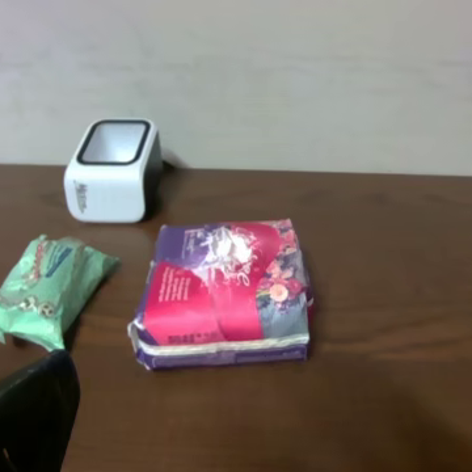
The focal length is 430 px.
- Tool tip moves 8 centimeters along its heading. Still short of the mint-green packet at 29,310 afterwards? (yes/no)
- Yes
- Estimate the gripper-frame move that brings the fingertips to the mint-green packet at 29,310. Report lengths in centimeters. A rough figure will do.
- 19 centimeters left, then 11 centimeters down, then 18 centimeters forward
